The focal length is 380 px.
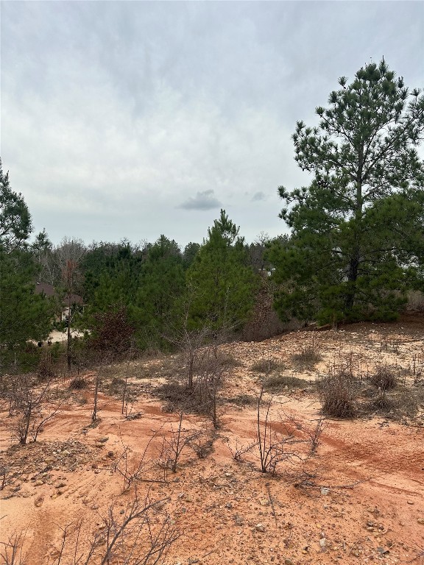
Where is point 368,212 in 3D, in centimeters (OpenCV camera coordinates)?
(466, -209, 1123)

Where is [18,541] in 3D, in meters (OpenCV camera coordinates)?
(-1.33, 1.79, 2.60)

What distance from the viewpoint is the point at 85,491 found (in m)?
3.25

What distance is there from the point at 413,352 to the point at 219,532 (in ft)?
24.7

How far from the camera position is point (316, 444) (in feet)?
13.6

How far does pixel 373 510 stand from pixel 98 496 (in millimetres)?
2235

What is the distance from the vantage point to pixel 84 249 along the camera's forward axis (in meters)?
44.9

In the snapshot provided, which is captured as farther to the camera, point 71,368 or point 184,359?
point 71,368

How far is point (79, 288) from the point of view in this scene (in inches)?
857

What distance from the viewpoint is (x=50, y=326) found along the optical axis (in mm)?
13062

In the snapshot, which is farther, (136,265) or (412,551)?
(136,265)

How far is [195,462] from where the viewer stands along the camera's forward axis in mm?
3775

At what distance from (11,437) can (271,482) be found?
9.69 feet

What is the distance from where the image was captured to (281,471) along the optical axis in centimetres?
359

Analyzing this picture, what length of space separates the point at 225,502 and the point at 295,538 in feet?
2.10

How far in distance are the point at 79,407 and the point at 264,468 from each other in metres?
3.12

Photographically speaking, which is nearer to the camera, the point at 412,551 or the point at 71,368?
the point at 412,551

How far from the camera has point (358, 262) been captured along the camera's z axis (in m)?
12.2

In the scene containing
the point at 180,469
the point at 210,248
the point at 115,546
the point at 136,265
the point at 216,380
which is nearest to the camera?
the point at 115,546

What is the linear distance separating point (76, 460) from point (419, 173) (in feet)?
41.5

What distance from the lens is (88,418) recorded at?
4980mm

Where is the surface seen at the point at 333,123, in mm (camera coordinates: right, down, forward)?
(4140, -5448, 12898)

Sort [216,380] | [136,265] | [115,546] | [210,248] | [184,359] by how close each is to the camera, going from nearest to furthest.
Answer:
[115,546]
[216,380]
[184,359]
[210,248]
[136,265]
